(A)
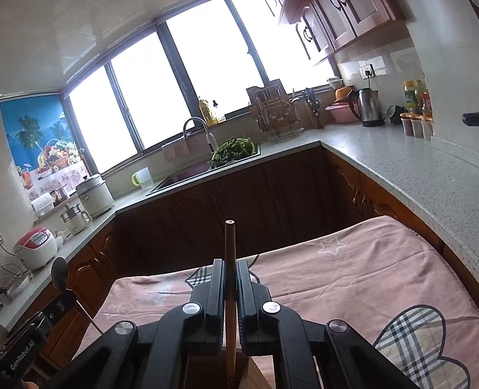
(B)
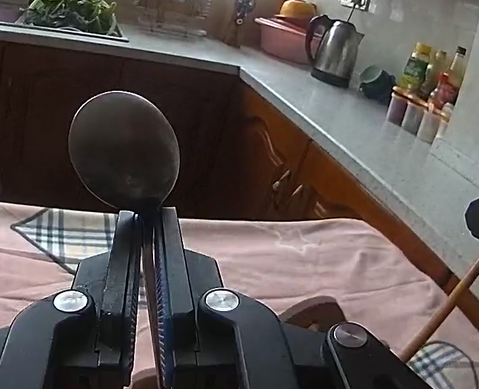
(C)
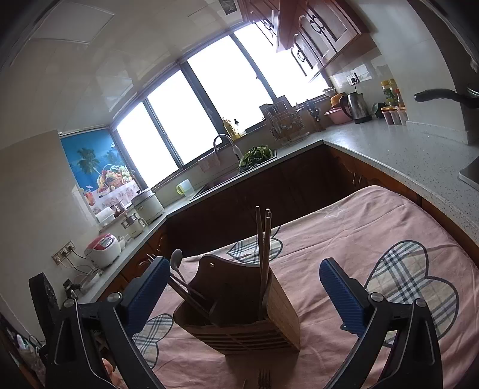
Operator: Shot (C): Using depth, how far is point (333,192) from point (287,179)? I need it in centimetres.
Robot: That's roughly 36.5 cm.
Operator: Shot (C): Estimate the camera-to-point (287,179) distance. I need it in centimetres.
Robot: 125.6 cm from the camera.
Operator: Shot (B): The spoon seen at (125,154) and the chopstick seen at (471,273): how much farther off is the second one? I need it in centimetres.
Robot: The gap is 6.8 cm.
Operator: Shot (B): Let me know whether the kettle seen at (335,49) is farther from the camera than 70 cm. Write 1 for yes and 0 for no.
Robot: 1
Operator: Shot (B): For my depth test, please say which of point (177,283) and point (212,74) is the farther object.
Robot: I'd go with point (212,74).
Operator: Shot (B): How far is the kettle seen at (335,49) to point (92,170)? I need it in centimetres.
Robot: That's roughly 138.9 cm.
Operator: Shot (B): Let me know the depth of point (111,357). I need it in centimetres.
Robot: It's 7.1 cm away.
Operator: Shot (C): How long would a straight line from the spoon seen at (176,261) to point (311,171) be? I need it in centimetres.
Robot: 114.0 cm
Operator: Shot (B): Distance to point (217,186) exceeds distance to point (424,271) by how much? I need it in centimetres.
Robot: Point (217,186) is 71.2 cm farther back.
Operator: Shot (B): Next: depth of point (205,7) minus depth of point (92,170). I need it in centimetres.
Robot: It's 135.7 cm farther away.
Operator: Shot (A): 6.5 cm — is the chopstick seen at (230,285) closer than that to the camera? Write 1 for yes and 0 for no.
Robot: 0
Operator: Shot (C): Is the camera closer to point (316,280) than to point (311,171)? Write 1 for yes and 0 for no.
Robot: 1
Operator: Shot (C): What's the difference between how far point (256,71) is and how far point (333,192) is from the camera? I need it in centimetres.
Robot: 34.9 cm farther.
